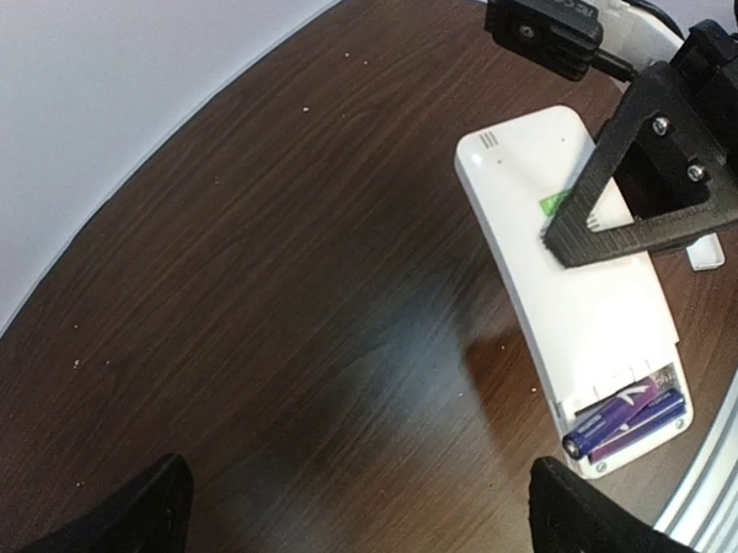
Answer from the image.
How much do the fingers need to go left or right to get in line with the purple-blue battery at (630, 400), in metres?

Right by 0.096m

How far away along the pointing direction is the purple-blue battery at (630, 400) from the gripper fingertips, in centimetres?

2.8cm

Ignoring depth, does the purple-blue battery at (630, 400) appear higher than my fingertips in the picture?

Yes

